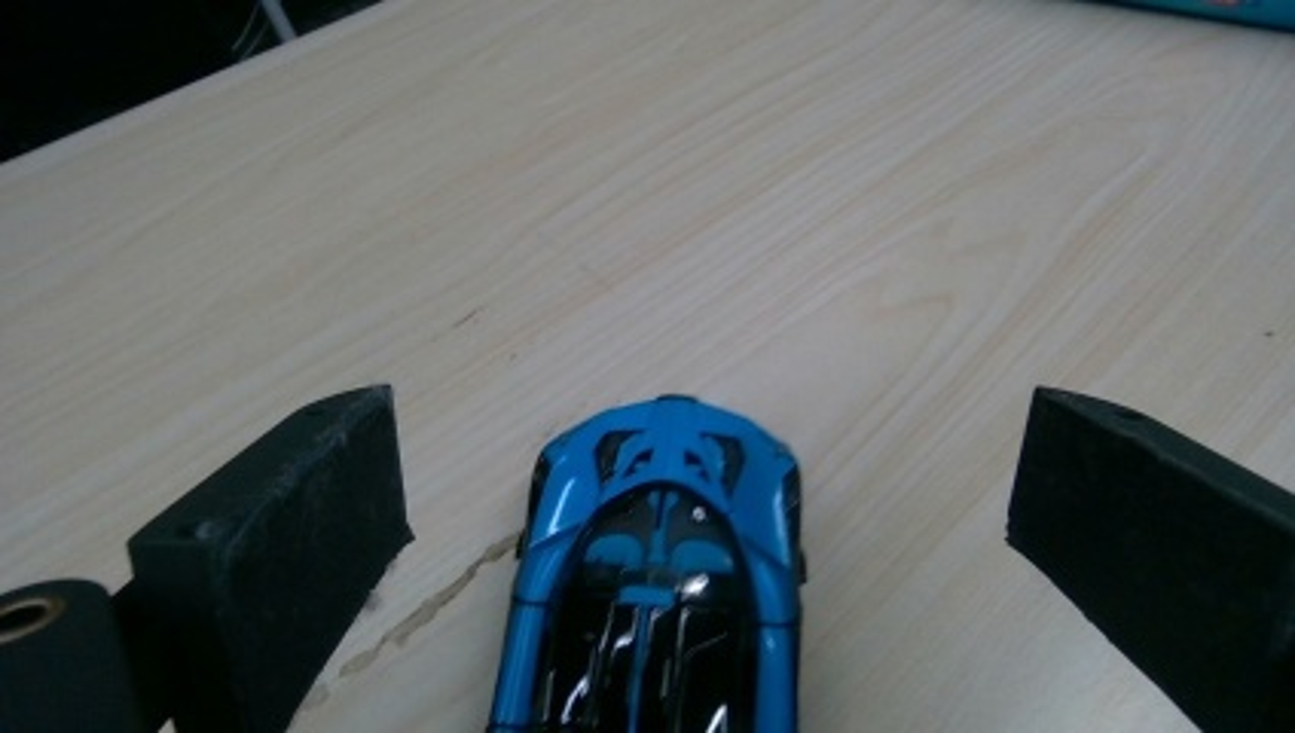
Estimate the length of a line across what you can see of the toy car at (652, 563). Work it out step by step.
True size ≈ 6.5 cm
Edges: (520, 563), (804, 563)
Size in the image = 804 - 520 = 284 px
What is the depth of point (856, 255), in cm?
23.3
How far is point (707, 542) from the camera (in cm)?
15.1
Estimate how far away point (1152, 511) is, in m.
0.069
